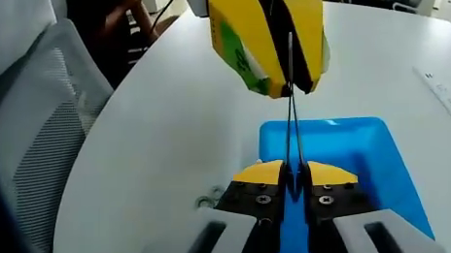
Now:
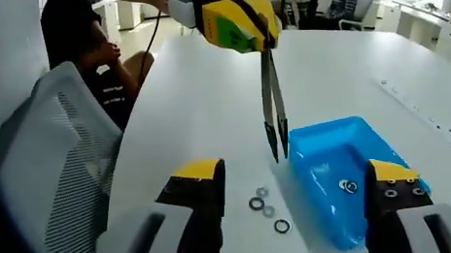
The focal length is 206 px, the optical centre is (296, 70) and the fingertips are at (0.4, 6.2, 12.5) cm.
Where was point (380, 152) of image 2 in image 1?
[396, 172]
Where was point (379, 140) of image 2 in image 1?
[397, 155]
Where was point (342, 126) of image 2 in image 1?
[358, 127]
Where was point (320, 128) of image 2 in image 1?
[331, 125]
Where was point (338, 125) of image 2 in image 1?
[354, 125]
